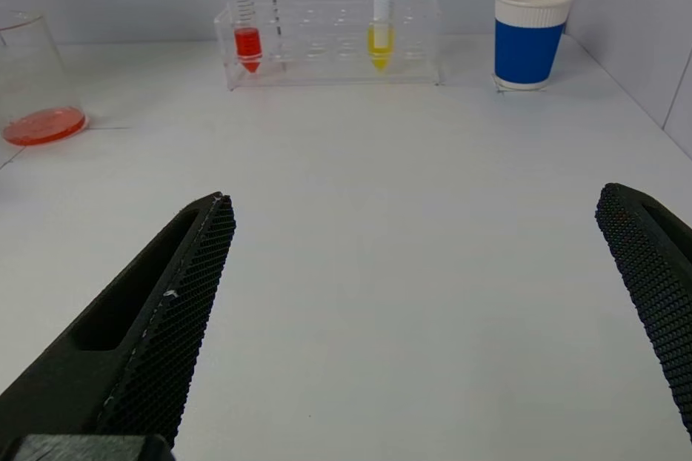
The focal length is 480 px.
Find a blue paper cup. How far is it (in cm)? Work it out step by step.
Position in the image: (531, 10)
Edge pixels: (495, 36), (560, 37)
Size in pixels = sqrt((560 - 495)^2 + (37 - 36)^2) = 65 px
Physical size: about 6.3 cm
Depth = focal length * physical size / size in pixels = 480 * 6.3 / 65 = 46.5 cm
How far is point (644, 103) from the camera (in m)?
0.472
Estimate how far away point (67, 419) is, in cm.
6.6
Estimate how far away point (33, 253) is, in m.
0.328
